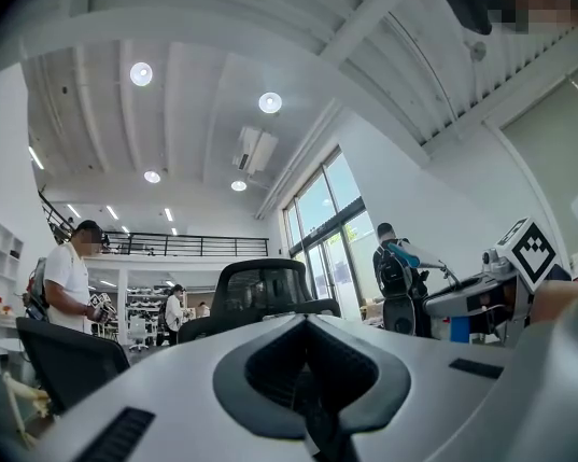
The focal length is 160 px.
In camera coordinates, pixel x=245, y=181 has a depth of 5.90 m.
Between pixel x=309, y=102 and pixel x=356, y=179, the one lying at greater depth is pixel x=309, y=102.
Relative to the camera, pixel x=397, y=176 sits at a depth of 2.26 m.
